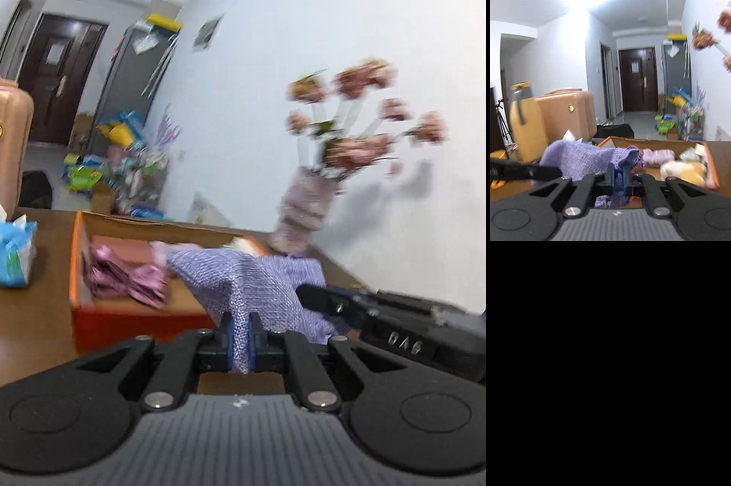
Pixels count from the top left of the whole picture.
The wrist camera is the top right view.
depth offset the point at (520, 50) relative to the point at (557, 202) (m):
3.07
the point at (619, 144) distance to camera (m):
0.48
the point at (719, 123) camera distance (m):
1.19
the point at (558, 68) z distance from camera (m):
2.92
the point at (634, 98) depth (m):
4.83
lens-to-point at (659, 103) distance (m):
4.26
